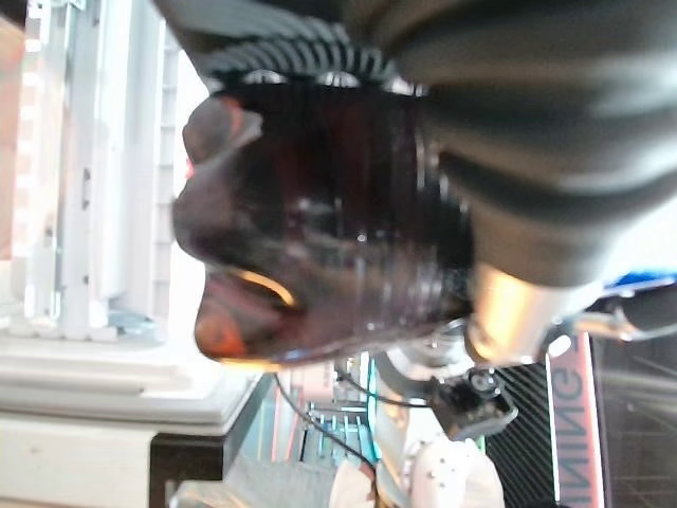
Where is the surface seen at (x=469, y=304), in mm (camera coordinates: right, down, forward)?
(34, 9, 92)

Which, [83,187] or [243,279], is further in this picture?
[83,187]

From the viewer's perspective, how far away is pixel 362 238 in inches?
3.07

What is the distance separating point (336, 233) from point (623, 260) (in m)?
0.06

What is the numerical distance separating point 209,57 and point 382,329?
3.01 inches

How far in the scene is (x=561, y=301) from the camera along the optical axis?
68 millimetres

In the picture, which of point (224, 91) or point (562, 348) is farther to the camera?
point (562, 348)

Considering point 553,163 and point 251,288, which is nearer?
point 553,163

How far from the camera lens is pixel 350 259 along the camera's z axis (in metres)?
0.08

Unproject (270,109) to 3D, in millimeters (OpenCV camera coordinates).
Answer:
(-18, -39, 80)

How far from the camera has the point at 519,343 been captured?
3.50 inches

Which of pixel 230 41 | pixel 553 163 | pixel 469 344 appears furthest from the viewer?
pixel 469 344

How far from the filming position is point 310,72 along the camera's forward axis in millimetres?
80

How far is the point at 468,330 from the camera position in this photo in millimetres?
98

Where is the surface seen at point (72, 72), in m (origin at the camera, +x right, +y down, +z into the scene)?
(-0.225, -0.165, 0.276)

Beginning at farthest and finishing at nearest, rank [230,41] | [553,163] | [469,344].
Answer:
1. [469,344]
2. [230,41]
3. [553,163]

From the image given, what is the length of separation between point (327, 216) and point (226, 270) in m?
0.03

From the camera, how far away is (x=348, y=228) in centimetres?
7.7

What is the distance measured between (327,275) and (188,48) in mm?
59

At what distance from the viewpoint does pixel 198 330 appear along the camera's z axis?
87 millimetres

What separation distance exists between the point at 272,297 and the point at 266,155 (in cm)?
3.4

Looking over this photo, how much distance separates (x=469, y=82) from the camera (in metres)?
0.05

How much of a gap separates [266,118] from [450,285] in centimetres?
6.1
